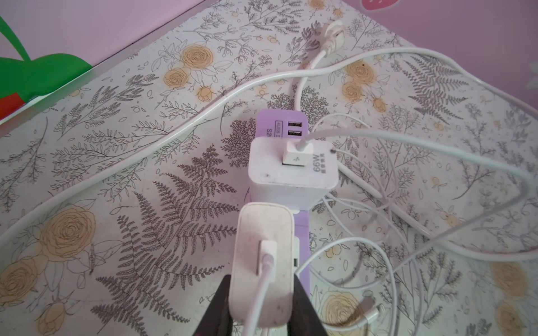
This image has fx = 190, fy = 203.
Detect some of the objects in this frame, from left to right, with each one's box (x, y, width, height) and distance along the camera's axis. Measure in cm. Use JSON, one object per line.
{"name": "white power plug", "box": [282, 139, 32, 27], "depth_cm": 10.3}
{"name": "white cable", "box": [294, 50, 32, 61], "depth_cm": 23.2}
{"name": "white power plug", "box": [321, 20, 24, 37], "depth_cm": 23.8}

